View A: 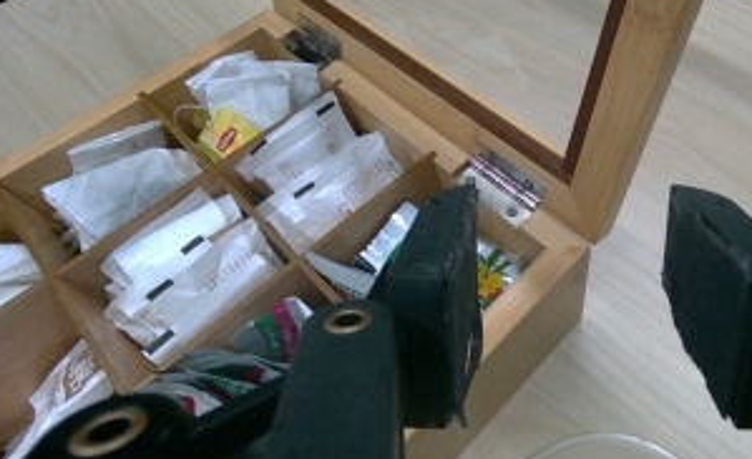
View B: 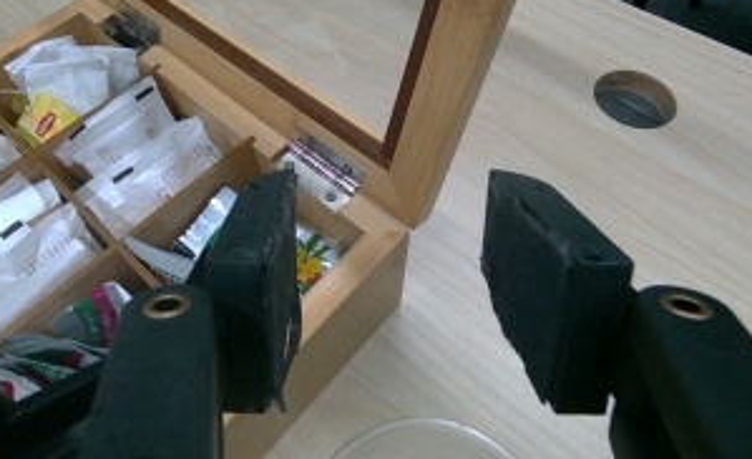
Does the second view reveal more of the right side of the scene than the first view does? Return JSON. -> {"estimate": "yes"}
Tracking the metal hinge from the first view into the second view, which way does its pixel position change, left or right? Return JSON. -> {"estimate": "left"}
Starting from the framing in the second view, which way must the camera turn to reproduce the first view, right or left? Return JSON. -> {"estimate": "left"}
